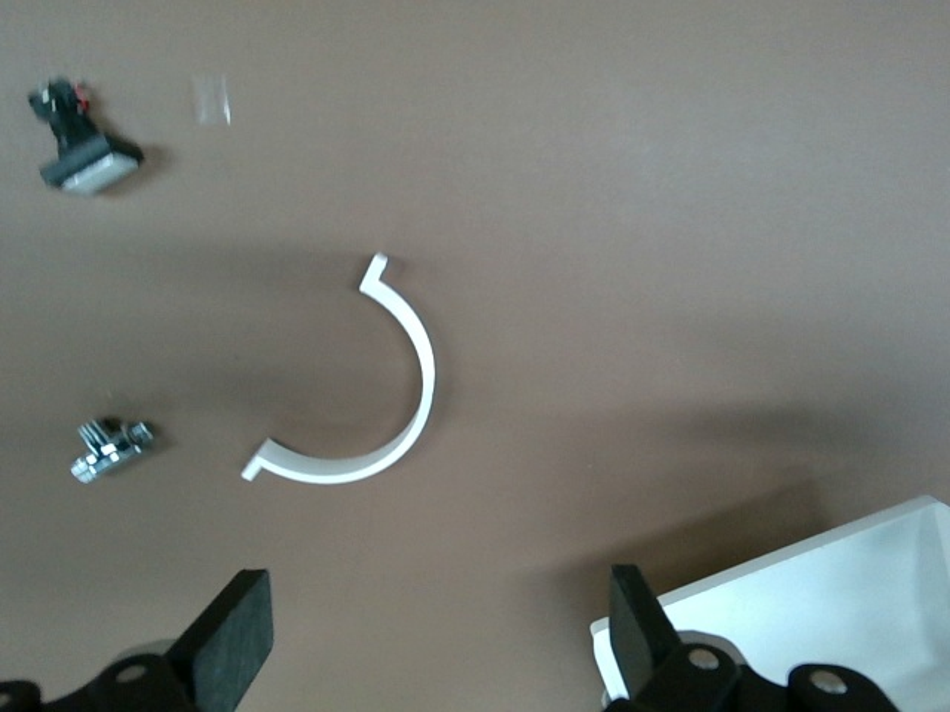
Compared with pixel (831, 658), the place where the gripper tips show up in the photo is higher.
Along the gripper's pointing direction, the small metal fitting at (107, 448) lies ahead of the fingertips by 0.25 m.
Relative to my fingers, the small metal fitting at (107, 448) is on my left.
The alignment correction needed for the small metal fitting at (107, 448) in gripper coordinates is 0.26 m to the left and 0.02 m down.
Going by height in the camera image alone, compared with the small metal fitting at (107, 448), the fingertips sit lower.
